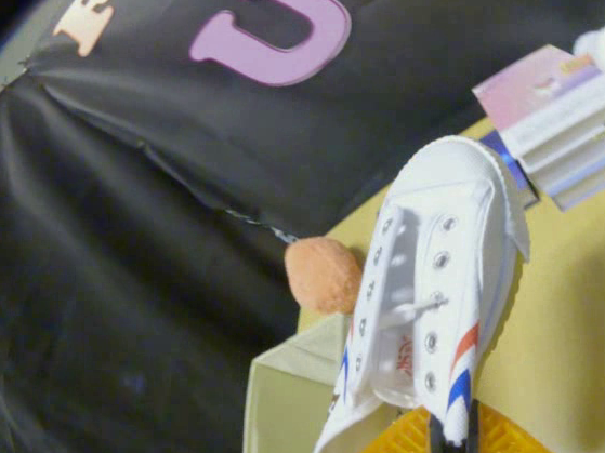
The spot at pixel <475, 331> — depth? 0.106 meters
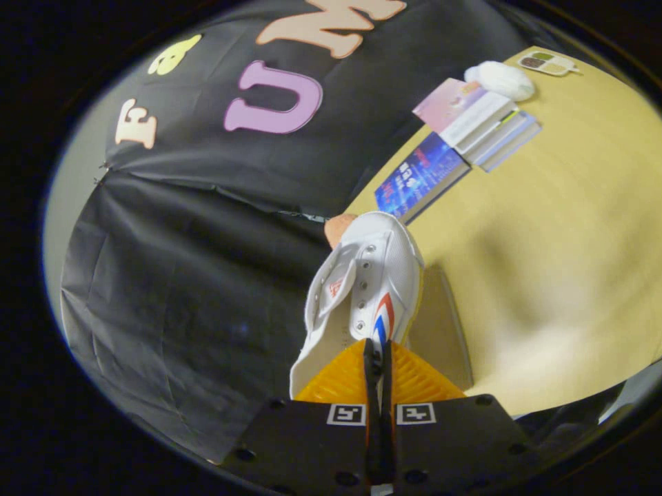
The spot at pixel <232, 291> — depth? 0.767 meters
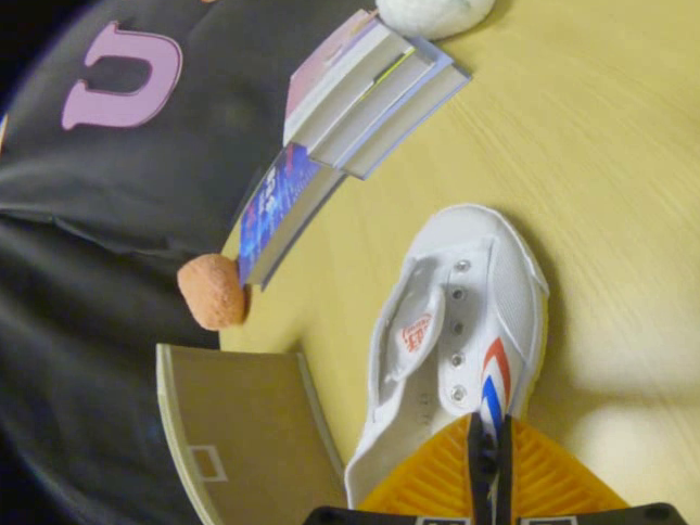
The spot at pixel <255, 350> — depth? 0.582 meters
